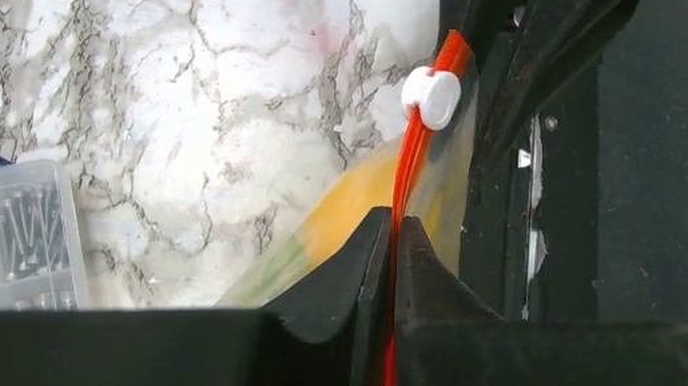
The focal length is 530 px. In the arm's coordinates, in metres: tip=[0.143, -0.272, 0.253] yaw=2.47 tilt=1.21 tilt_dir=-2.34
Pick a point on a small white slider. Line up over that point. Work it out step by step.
Small white slider: pixel (433, 91)
Where the gripper would land: (324, 295)
Offset right in the picture ≈ 0.005 m
Offset up in the picture ≈ 0.032 m
Picture right, in the arm's axes = (cos(yaw), sin(yaw)) = (cos(2.47), sin(2.47)) = (-0.783, 0.622)
Picture up, in the arm's axes = (-sin(yaw), cos(yaw)) = (-0.622, -0.783)
Move = offset right × picture right + offset up × picture up = 0.005 × (-0.783, 0.622) + 0.032 × (-0.622, -0.783) = (-0.024, -0.022) m
Target = tip + move = (0.143, -0.272) + (-0.024, -0.022) = (0.119, -0.294) m
Length of the move = √((-0.024)² + (-0.022)²) = 0.033 m
Lined up before the move (within 0.02 m)? 0.033 ≥ 0.02, so no
